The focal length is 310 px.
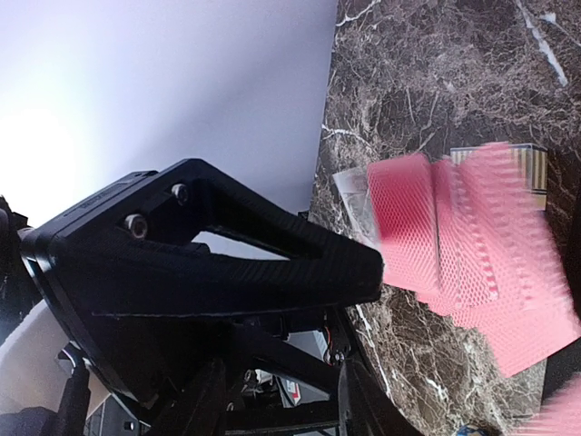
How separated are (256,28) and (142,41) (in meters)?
0.18

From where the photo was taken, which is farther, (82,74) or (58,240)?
(82,74)

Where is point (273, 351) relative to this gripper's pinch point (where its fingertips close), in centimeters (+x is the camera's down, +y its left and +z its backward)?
(0.4, 0.4, -3.0)

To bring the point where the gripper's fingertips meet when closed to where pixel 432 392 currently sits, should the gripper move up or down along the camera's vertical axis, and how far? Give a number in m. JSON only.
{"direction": "down", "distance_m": 0.096}

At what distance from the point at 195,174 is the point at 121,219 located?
3.1 centimetres

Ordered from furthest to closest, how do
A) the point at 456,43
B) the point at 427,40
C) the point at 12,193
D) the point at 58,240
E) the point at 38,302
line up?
the point at 12,193, the point at 427,40, the point at 456,43, the point at 38,302, the point at 58,240

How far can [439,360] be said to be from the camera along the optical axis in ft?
0.70

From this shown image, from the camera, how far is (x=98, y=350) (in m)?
0.08

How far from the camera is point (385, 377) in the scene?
293 millimetres

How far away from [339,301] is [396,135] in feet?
0.80

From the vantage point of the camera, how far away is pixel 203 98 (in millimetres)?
464

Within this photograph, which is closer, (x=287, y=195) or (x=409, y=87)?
(x=409, y=87)

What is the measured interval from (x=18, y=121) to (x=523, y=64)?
2.253 feet

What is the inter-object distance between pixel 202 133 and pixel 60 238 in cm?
45.8

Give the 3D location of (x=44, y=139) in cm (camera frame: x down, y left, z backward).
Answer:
(-14.4, 43.2, -44.0)

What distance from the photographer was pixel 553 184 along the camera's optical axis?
123 mm

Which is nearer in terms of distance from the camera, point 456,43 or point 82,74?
point 456,43

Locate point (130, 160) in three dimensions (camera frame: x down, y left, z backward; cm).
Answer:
(-10.3, 26.8, -49.8)

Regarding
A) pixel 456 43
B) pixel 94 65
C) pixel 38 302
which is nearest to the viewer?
pixel 38 302

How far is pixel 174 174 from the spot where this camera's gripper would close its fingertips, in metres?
0.08

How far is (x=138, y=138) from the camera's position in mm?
480

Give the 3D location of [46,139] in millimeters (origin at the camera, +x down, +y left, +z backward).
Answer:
(-144, 428, -440)

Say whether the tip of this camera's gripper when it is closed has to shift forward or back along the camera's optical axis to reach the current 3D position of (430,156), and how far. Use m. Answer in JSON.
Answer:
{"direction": "forward", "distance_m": 0.137}

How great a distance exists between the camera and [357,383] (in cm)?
7.8

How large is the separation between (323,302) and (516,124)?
0.17 meters

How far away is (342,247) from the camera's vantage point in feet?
0.28

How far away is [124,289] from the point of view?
68mm
